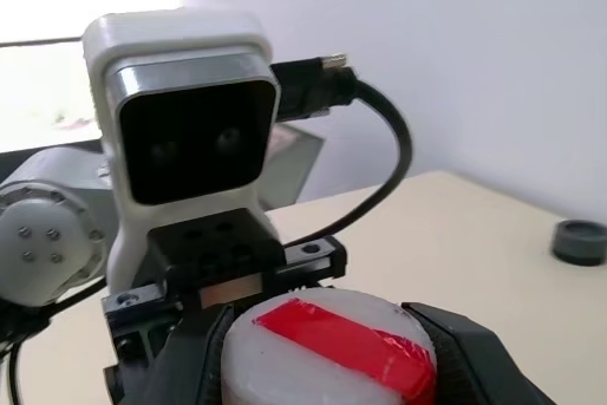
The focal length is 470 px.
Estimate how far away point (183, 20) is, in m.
0.117
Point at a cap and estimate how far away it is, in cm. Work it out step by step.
Pixel: (328, 392)
Endpoints: (223, 401), (431, 401)
Size in pixels = 431 - 223 = 208 px
Physical size ≈ 3.4 cm
Depth = focal length · physical size / size in pixels = 470 · 3.4 / 208 = 7.7 cm
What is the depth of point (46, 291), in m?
0.213
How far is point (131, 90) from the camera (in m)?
0.105
